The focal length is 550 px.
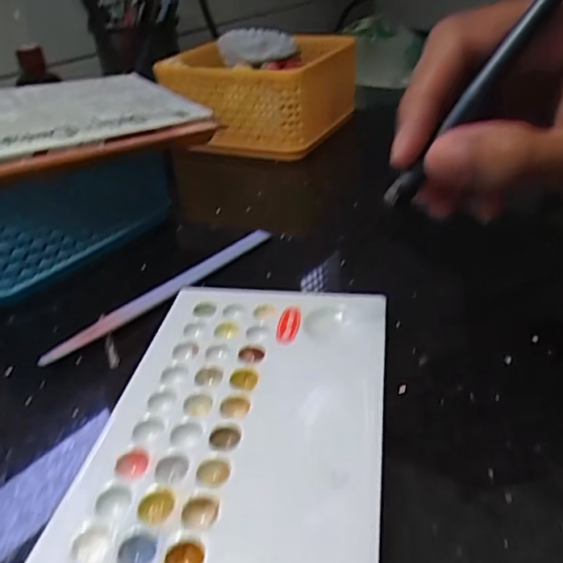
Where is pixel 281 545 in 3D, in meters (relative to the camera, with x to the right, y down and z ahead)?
(0.000, 0.072, 0.149)

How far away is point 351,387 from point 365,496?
0.139 ft

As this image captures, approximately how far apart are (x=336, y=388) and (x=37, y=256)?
0.563 ft

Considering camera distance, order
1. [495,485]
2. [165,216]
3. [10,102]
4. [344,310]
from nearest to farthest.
[495,485], [344,310], [10,102], [165,216]

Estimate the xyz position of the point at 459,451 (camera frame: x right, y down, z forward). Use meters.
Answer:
(0.059, 0.056, 0.182)

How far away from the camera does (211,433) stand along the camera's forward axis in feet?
0.60

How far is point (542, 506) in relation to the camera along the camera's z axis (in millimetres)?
163

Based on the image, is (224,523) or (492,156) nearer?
(224,523)

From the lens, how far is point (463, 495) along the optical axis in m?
0.17

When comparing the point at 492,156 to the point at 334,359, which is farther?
the point at 334,359

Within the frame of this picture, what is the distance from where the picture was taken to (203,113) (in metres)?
0.32

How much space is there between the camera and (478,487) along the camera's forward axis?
170 millimetres

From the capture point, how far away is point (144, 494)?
0.16 m

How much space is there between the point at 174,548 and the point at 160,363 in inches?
3.04

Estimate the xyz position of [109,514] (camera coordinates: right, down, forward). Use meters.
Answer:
(-0.050, 0.068, 0.161)

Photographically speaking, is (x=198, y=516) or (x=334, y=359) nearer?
(x=198, y=516)

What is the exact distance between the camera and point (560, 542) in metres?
0.15

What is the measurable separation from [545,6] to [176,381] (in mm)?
177

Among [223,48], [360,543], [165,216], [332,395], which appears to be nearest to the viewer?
[360,543]

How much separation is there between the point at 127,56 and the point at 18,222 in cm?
35.6

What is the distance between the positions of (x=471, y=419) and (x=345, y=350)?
5.1cm

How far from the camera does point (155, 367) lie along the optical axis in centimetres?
21.1

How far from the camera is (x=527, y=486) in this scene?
0.17 m
